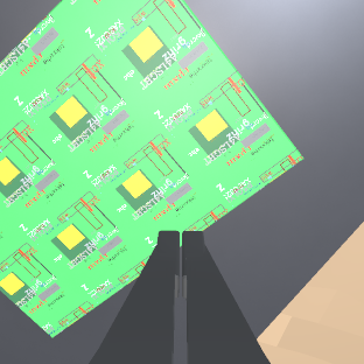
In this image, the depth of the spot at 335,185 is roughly 242 millimeters.
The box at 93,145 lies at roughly 205 millimeters from the camera.
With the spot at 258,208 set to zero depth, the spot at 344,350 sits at 41 millimeters.
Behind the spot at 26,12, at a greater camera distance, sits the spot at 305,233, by 45 millimeters.
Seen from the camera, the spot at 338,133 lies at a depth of 230 millimeters.
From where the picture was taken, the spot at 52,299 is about 240 millimeters away.
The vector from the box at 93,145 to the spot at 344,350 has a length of 238 millimeters.
